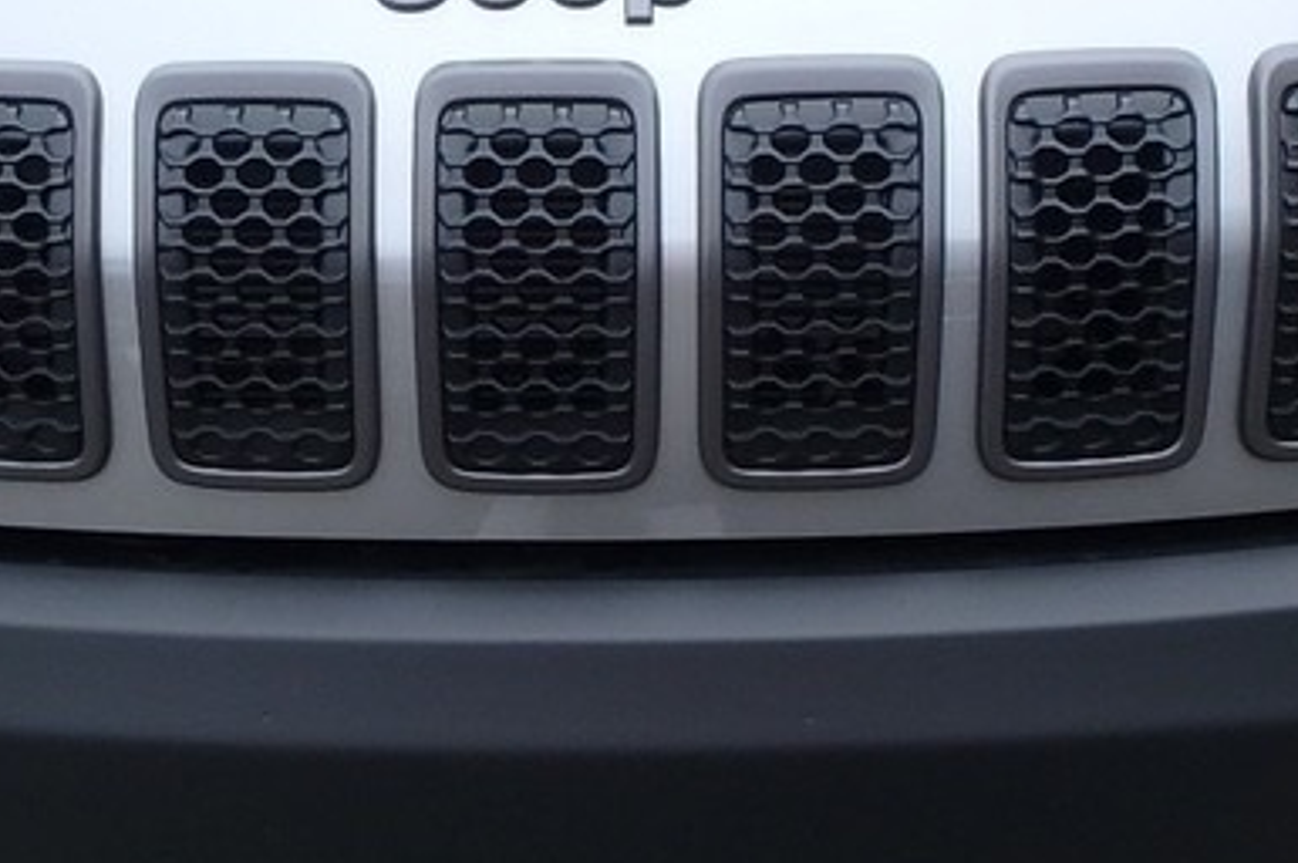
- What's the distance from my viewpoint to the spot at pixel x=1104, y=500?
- The spot at pixel x=1104, y=500 sits about 1.62 m away.
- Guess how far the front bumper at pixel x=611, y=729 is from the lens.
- That's 1.58 m.
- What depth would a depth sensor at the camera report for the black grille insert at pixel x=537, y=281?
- That's 1.57 m.
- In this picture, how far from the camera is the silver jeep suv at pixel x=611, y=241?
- Approximately 1.57 m.
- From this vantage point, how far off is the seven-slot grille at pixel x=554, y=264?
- Its depth is about 1.57 m.
